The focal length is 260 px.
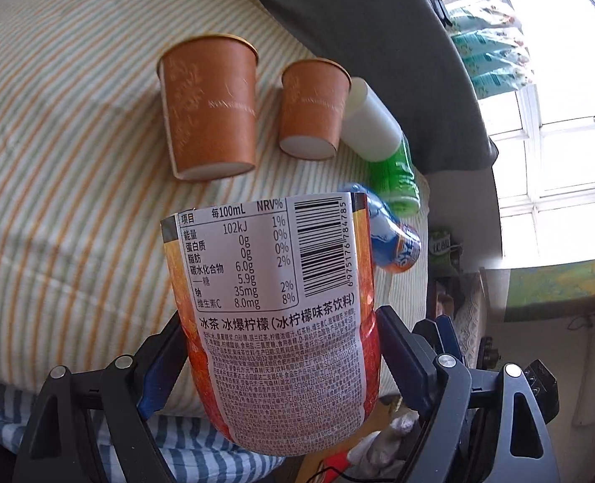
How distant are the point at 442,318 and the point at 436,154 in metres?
0.412

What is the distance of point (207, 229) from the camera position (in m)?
0.068

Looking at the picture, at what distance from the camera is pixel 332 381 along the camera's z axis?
0.246ft

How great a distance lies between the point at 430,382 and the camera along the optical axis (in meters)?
0.064

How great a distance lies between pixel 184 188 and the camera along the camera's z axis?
161 millimetres

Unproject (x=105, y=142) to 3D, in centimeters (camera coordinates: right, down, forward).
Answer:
(-12.1, -6.3, 12.1)

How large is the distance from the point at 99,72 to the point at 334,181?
0.258 m

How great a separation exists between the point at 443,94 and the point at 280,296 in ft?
1.585

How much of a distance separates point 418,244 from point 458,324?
3.338 feet

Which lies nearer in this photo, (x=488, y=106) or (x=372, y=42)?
(x=372, y=42)

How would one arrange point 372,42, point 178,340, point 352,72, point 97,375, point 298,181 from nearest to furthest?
point 97,375
point 178,340
point 298,181
point 372,42
point 352,72

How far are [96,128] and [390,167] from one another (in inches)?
12.58

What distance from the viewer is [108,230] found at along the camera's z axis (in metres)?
0.121

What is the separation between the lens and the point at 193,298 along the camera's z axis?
0.073 metres

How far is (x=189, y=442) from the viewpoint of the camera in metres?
0.187

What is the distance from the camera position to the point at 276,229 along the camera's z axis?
0.067 meters

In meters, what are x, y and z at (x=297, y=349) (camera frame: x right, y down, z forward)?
(0.000, 0.032, 0.070)

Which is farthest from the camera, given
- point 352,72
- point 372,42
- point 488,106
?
point 488,106

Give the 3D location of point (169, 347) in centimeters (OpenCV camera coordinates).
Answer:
(-4.6, 3.9, 8.0)

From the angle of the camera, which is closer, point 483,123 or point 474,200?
point 483,123

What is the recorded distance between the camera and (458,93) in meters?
0.338

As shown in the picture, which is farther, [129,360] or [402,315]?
[402,315]

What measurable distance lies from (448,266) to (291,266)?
0.880 m
